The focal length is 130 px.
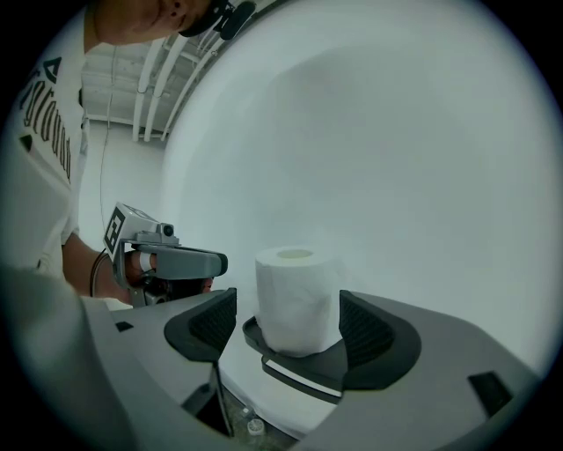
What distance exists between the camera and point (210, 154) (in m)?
0.410

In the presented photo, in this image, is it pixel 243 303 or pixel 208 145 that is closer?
pixel 243 303

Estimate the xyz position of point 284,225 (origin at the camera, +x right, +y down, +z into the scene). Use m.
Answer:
(0.002, 0.001, 0.236)

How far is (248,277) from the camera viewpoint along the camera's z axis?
0.979ft

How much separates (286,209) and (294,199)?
0.023 metres

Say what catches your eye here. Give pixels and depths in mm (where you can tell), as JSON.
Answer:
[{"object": "white wall", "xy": [395, 159], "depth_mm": 133}, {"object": "dark holder", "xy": [294, 363]}, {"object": "toilet paper roll", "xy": [297, 297]}]

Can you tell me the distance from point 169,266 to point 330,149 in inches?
10.15

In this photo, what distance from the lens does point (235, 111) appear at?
0.330 m

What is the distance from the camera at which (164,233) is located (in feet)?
0.516

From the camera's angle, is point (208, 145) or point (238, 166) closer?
point (238, 166)

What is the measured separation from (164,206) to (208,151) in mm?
1050

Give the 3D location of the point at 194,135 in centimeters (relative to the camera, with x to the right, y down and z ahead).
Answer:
(-46.4, -46.8, 54.4)

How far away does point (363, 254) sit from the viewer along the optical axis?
0.533 ft

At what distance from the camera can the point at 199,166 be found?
0.472 metres

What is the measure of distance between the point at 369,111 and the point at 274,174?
0.193 metres

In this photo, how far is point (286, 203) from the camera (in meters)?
0.233

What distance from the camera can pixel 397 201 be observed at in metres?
0.136
